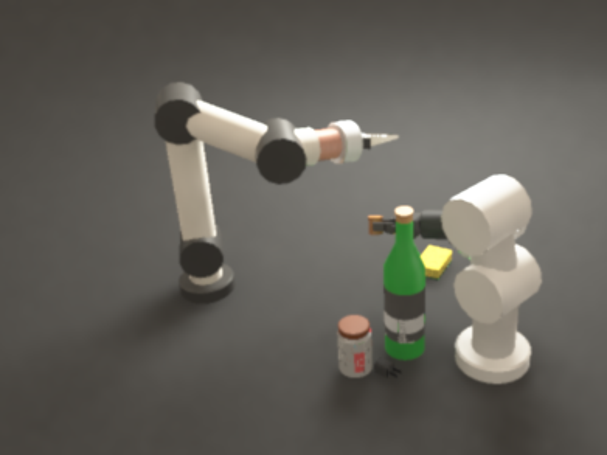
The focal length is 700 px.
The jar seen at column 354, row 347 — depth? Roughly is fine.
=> about 1.2 m
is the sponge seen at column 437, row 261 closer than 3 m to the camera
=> yes
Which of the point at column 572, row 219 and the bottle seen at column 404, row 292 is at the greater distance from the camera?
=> the point at column 572, row 219
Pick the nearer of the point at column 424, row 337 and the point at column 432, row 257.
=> the point at column 424, row 337
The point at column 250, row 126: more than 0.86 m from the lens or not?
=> yes
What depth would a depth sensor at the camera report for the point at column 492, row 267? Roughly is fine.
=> about 1.2 m
